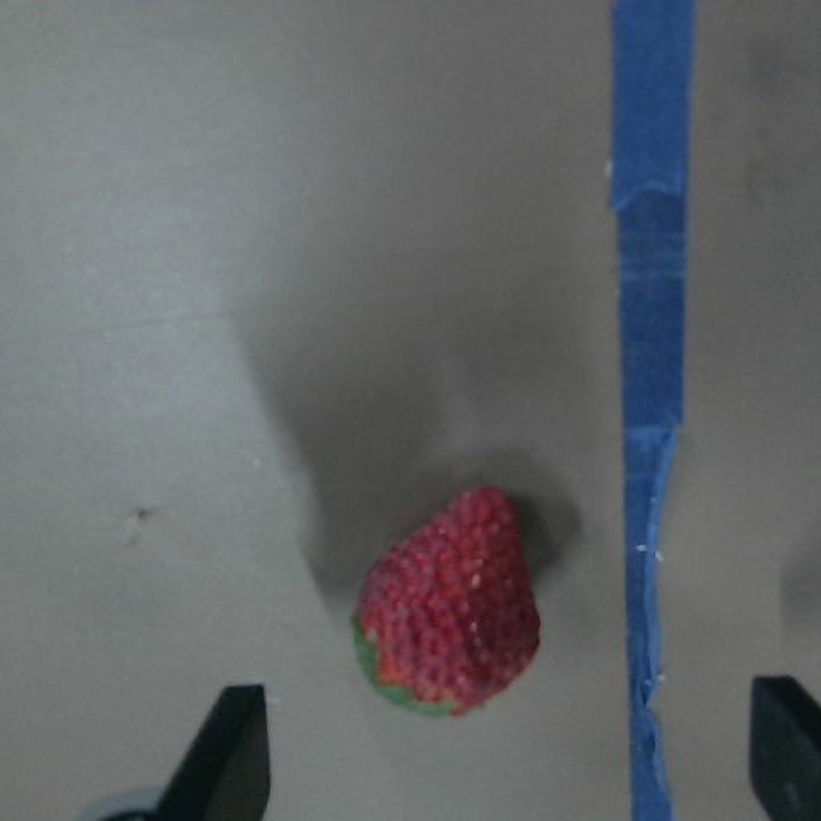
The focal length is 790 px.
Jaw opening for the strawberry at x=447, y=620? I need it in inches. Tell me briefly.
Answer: Something like 1.3 inches.
